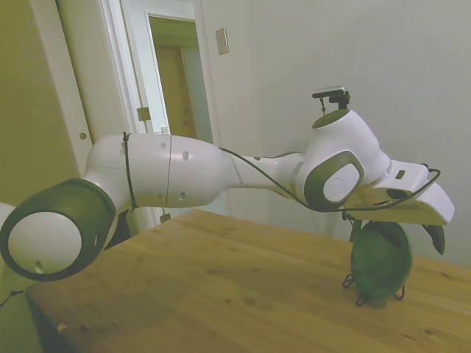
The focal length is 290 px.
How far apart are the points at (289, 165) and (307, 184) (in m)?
0.08
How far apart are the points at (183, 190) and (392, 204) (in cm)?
38.5
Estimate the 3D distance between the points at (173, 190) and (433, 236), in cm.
47.5
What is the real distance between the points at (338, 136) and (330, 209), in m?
0.12
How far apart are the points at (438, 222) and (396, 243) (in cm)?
15.3
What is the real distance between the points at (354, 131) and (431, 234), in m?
0.25
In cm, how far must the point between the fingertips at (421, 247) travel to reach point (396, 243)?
4.6
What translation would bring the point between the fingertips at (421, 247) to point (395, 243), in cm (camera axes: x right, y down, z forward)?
-3.7, -0.2, 2.9
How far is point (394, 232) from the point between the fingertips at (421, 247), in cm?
5.6
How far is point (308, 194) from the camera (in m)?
0.47
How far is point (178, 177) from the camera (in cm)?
38.9
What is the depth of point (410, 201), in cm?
48.2
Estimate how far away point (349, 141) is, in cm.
47.3
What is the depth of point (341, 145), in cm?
47.3
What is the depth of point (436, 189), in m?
0.47
